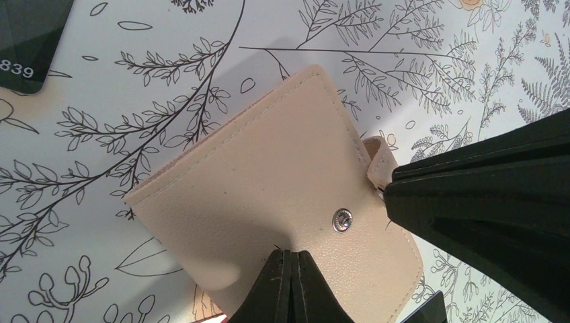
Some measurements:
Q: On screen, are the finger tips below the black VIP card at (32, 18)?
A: yes
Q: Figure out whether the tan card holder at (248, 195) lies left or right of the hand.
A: left
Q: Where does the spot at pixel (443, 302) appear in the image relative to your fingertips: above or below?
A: below
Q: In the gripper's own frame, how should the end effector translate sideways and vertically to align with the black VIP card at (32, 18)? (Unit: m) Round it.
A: 0.07 m to the left and 0.07 m up
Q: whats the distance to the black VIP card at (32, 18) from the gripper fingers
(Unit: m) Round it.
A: 0.10 m
